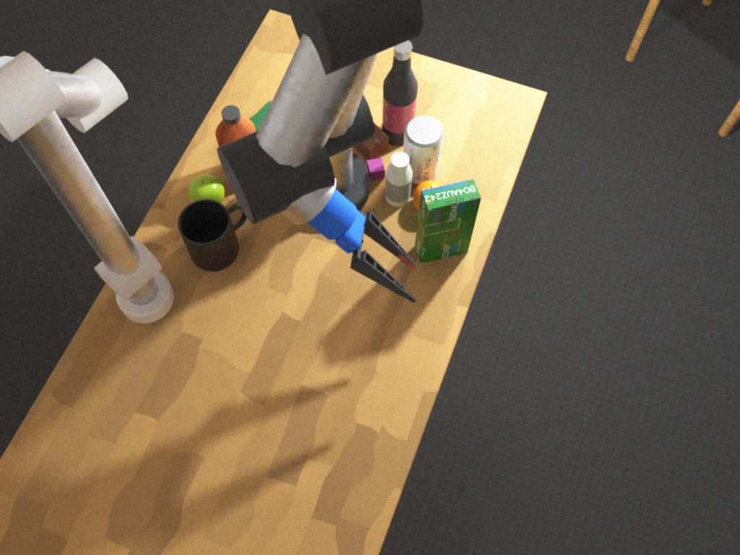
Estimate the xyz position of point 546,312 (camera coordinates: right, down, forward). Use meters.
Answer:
(0.478, 0.095, 2.098)

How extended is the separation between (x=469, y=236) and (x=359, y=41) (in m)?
0.507

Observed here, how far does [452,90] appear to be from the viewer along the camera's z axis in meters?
1.498

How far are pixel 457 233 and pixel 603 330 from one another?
3.166 ft

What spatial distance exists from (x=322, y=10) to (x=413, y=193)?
564mm

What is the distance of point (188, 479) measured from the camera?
1171 millimetres

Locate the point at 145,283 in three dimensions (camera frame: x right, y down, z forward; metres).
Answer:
(-0.351, 0.010, 1.212)

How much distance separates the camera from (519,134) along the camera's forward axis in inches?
57.22

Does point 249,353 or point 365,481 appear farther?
point 249,353

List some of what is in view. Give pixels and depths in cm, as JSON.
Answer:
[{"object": "box", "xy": [446, 220], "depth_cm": 121.7}, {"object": "bottle", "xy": [399, 95], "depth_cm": 131.2}]

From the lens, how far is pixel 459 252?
4.370ft

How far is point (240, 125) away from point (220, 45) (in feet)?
4.451

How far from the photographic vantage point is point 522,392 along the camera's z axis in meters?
1.999

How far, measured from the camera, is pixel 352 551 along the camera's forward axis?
112.6 centimetres

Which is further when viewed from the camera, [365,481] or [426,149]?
[426,149]

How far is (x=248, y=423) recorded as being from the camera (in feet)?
3.967

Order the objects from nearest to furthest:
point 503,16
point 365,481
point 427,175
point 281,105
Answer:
point 281,105 < point 365,481 < point 427,175 < point 503,16

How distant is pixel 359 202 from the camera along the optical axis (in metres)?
1.349
